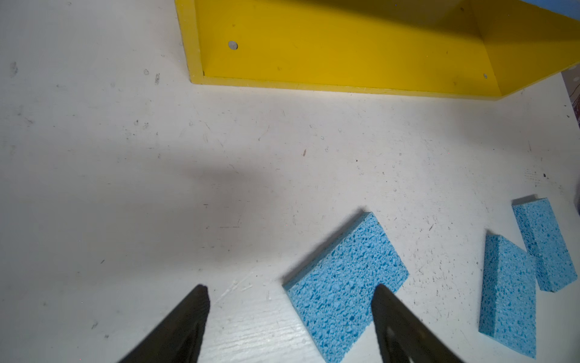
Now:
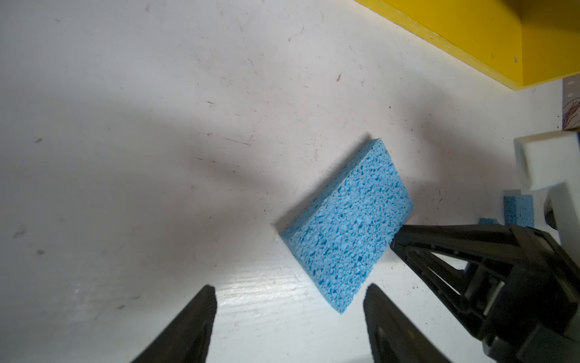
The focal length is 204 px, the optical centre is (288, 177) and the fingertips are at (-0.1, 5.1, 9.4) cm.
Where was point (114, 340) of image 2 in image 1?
out of view
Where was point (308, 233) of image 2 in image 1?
[304, 288]
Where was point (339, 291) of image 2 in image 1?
[330, 346]
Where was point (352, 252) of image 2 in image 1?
[344, 310]
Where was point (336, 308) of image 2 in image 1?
[327, 361]
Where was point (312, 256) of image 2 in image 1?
[306, 308]
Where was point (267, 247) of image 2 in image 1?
[263, 306]
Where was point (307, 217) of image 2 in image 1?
[304, 274]
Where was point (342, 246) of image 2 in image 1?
[334, 303]
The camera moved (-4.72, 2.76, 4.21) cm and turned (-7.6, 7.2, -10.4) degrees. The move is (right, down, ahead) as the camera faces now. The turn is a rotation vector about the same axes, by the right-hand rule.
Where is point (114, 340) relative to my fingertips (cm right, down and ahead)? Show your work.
Same point in image 1: out of view, so can't triangulate
Estimated depth ~ 10.6 cm
Right of the camera ~ -9.1 cm
Down from the camera ~ 8.0 cm
Offset = (right, down, depth) - fingertips = (-9.1, 8.0, 10.6) - (-0.1, 5.1, 9.4) = (-9.0, 2.9, 1.2) cm
Between the fingers? no
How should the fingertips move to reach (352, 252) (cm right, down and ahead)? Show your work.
Same point in image 1: (344, 310)
Lens distortion: small
With the camera's turn undone = (344, 310) rotated by (7.6, -7.2, 10.4) degrees = (294, 277)
Shift in x = 294 - 352 = -58 px
Pixels from centre = 294 - 288 = 6 px
Depth = (focal length * move right - pixels from centre * move ahead) / shift = (204 * (-4.72) - 6 * 4.21) / (-58) = (-962.88 - 25.26) / (-58) = -988.14 / (-58) = 17.0 cm
Right of the camera ~ 5.3 cm
Down from the camera ~ 5.8 cm
Offset = (right, down, depth) - fingertips = (5.3, 5.8, 17.0) - (-0.1, 5.1, 9.4) = (5.4, 0.7, 7.6) cm
Between the fingers? no
